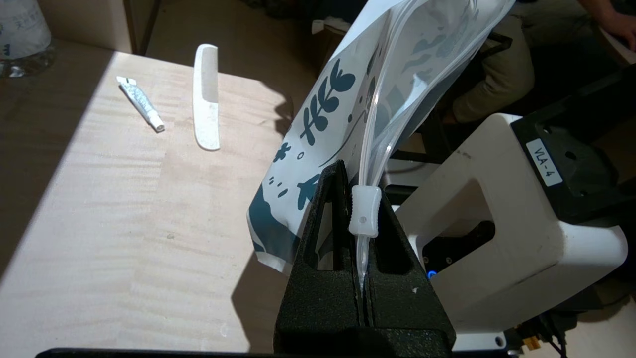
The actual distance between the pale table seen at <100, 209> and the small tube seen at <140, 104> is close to 11.5 cm.
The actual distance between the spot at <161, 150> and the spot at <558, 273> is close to 34.3 cm.
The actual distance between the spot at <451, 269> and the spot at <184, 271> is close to 24.9 cm.
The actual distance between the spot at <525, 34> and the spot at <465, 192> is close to 147.1 cm.
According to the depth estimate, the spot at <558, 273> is 23.0 cm from the camera.
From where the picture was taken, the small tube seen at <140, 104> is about 31.8 cm away.
